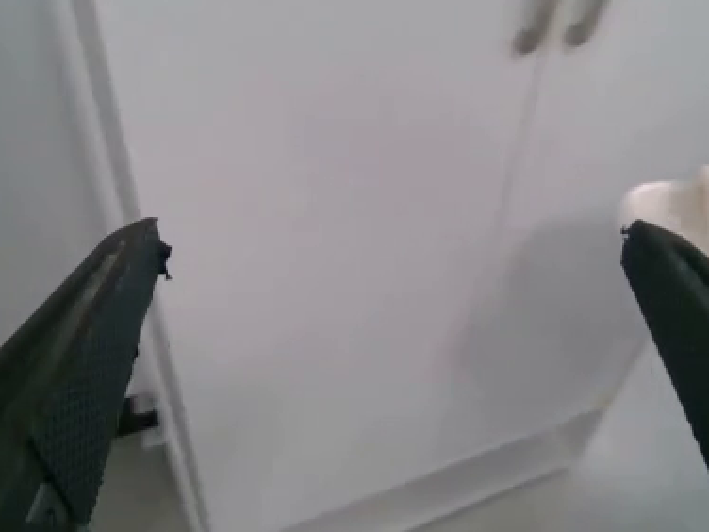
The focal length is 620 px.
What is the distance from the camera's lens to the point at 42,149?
0.497m

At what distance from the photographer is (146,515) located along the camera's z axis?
2.407 feet

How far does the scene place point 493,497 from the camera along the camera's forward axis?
30.06 inches

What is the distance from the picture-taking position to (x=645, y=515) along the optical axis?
770 mm

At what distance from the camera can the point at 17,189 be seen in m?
0.501

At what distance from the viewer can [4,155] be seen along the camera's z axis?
481 mm

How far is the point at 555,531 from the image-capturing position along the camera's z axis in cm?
74.4
